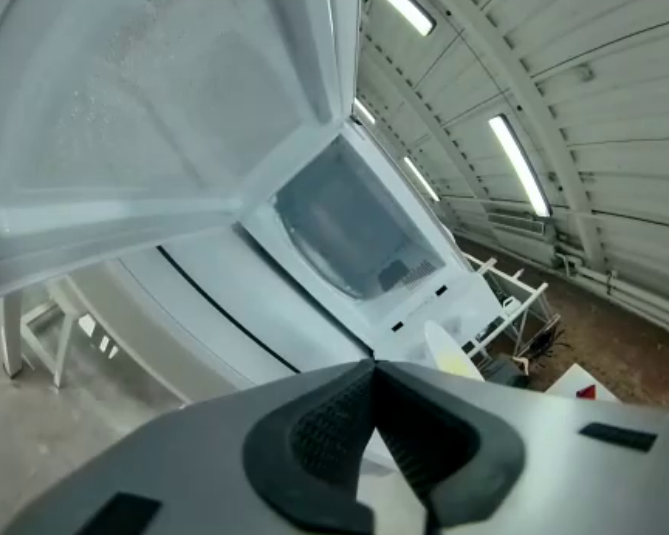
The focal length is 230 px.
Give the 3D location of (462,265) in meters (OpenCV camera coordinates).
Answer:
(0.219, -0.002, 0.365)

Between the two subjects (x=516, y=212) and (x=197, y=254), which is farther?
(x=516, y=212)

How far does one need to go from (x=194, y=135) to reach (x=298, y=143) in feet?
0.500

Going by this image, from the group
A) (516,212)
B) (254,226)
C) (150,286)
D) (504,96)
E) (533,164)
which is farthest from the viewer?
(516,212)

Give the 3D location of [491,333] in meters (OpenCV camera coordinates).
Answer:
(1.715, 0.768, 2.213)

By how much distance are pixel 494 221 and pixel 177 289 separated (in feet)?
13.354

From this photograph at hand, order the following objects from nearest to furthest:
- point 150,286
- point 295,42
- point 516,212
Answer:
point 295,42
point 150,286
point 516,212

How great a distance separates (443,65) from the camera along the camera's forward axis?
76.37 inches

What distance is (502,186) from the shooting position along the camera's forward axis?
2.756 m

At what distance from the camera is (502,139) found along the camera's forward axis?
1683 mm

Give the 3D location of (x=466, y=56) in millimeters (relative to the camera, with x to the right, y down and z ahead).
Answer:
(1261, -2124, 1568)

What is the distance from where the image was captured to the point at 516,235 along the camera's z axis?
2.822 metres

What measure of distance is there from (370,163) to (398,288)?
240 millimetres

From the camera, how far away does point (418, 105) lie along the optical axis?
2896 mm

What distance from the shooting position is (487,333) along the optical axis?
2.240m

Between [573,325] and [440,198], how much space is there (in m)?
3.126

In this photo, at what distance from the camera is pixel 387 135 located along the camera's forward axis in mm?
3888

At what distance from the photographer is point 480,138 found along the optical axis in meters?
2.420

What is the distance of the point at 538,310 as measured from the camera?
80.90 inches

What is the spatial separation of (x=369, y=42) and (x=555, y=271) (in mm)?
4284

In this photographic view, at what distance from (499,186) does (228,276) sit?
12.538ft

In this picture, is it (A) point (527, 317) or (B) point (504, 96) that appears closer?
(B) point (504, 96)

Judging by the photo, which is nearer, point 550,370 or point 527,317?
point 550,370
